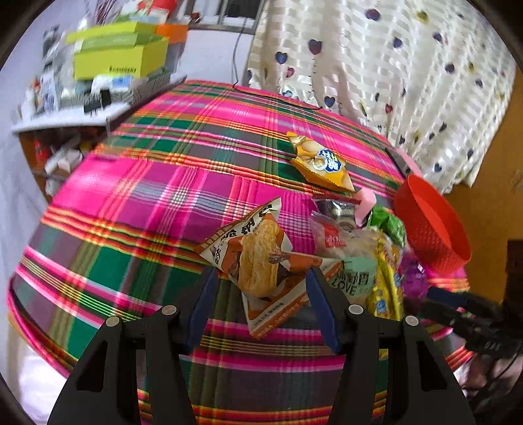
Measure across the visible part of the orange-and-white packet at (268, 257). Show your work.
Physical size ~ 8.1 cm
Edges: (242, 217), (301, 305)
Apparent size = sqrt((301 - 242)**2 + (305 - 217)**2) = 106 px
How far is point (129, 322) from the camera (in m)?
0.066
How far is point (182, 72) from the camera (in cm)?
62.1
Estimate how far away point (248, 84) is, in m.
0.620
